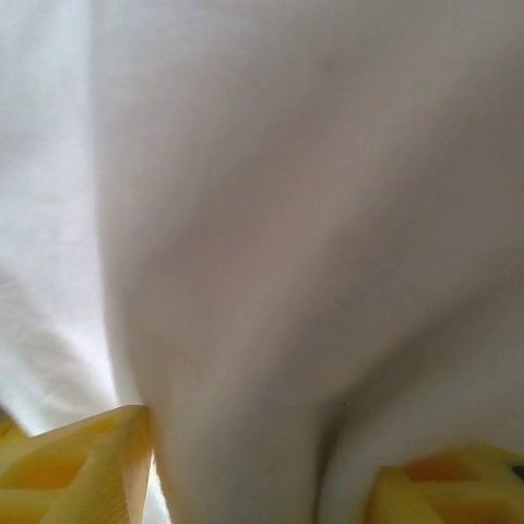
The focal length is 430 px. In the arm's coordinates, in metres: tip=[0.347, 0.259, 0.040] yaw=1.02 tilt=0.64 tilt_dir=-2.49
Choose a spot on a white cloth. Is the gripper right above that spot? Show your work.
White cloth: at (333, 193)
Going straight down, the gripper lands at: (244, 417)
Offset right in the image ~ 0.012 m
Offset up in the image ~ 0.048 m
Image right, in the arm's axes = (cos(yaw), sin(yaw)) = (cos(1.02), sin(1.02)) = (0.523, 0.852)
Image up, in the arm's axes = (-sin(yaw), cos(yaw)) = (-0.852, 0.523)
Move = offset right * image right + offset up * image up = 0.012 * (0.523, 0.852) + 0.048 * (-0.852, 0.523) = (-0.035, 0.035) m
Goal = tip + move = (0.347, 0.259) + (-0.035, 0.035) = (0.312, 0.294) m
Length of the move = sqrt((-0.035)**2 + 0.035**2) = 0.049 m
Lined up (within 0.02 m)? 0.049 >= 0.02, so no
